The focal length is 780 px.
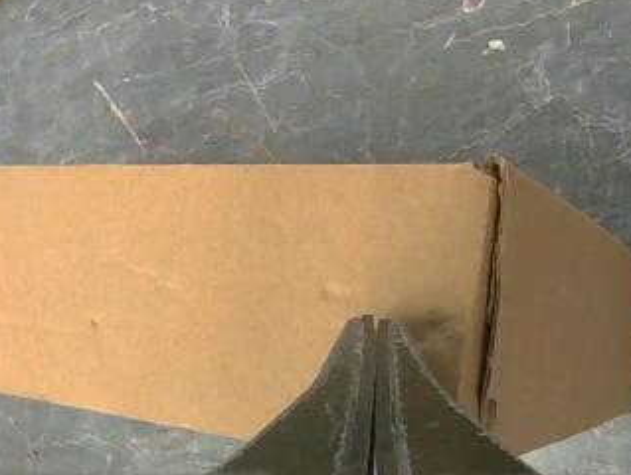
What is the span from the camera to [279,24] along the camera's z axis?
41.2cm

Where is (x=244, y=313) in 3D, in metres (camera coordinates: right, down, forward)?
(-0.015, 0.016, 0.170)

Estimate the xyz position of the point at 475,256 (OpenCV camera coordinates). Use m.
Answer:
(0.031, 0.004, 0.147)

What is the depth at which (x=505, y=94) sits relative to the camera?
1.114 ft

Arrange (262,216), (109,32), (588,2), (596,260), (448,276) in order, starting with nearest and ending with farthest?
(448,276) < (262,216) < (596,260) < (588,2) < (109,32)

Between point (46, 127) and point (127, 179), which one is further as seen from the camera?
point (46, 127)

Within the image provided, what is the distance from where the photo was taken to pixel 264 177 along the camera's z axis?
6.98 inches

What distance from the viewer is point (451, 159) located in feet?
1.144

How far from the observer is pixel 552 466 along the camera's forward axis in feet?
1.008

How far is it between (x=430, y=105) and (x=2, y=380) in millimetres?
227

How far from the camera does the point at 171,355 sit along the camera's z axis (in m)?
0.176

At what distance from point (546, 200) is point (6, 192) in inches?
5.70

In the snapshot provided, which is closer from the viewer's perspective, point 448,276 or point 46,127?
point 448,276

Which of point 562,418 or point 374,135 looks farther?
point 374,135

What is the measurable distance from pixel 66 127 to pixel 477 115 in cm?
26.6

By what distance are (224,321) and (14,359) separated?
0.063 meters

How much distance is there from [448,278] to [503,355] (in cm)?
2.2

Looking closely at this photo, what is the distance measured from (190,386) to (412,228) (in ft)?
0.197

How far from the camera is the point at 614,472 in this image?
0.294m

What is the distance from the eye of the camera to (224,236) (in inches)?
7.01

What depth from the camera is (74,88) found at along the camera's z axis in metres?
0.489

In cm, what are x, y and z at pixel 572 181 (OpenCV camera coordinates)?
(10.9, -2.4, 31.8)

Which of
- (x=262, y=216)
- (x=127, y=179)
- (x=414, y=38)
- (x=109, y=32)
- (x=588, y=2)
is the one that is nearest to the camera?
(x=262, y=216)
